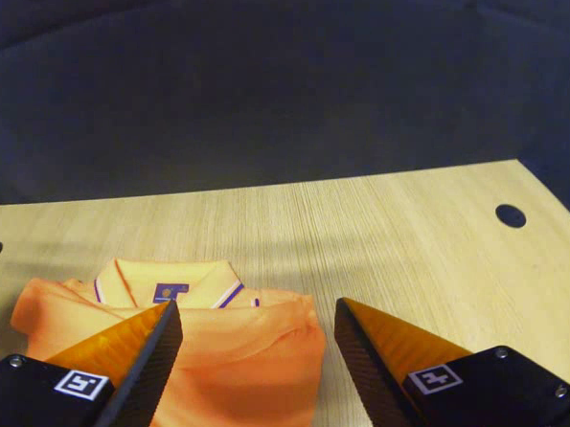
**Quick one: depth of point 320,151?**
40.8 cm

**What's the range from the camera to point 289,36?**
26.8 cm

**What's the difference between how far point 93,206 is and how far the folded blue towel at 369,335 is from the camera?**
I'd need a view that shows the folded blue towel, and this one doesn't.

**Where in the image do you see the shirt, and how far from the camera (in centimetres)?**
238,383, 22.4 cm

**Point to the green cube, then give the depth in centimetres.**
I can't find the green cube in this picture.

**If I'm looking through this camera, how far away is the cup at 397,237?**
I can't spot any cup.

